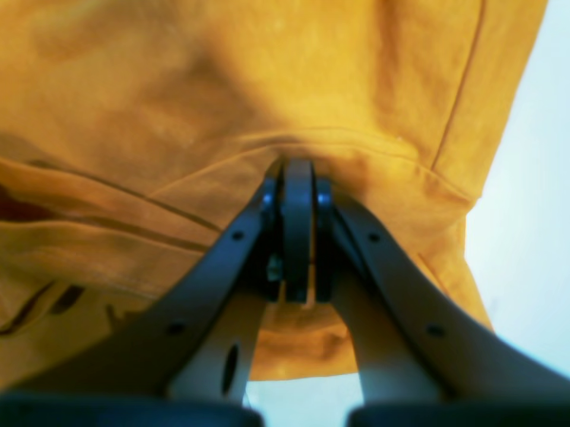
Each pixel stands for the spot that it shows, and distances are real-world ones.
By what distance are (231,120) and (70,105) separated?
0.175 ft

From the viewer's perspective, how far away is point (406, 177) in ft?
0.37

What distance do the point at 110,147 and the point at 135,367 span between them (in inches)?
3.53

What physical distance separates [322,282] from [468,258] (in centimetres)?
8.8

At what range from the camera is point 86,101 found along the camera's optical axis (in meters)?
0.11

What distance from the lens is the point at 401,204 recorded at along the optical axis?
11.7 cm

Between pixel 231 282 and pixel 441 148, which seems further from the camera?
pixel 441 148

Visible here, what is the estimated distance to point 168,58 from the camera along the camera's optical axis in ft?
0.36

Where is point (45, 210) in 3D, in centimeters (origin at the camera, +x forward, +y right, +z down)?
(12.0, -8.5, -0.1)

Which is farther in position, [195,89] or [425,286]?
[195,89]

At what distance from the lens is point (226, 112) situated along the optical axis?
0.12 m

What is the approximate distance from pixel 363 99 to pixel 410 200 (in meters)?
0.04

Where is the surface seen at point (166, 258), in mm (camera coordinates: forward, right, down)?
(122, -43, 17)

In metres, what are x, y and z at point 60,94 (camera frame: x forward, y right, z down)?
(0.113, -0.074, -0.040)

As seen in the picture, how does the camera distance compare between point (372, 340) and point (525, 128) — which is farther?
point (525, 128)

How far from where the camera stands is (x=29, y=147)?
4.66 inches

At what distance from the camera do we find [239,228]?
8.8 centimetres

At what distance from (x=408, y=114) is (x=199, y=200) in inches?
3.19

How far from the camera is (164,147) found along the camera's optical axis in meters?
0.12

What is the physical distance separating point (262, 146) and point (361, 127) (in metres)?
0.04

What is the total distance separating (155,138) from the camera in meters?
0.12
